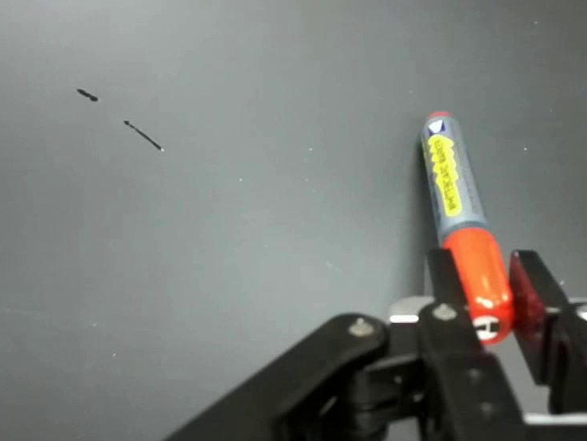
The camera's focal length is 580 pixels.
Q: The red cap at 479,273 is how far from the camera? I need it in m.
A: about 0.160 m
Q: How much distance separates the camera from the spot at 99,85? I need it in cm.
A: about 27.6 cm
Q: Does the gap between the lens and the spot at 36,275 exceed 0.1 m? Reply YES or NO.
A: YES
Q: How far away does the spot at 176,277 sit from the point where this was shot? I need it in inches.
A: about 9.6 in
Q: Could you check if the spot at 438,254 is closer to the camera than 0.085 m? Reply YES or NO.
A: NO
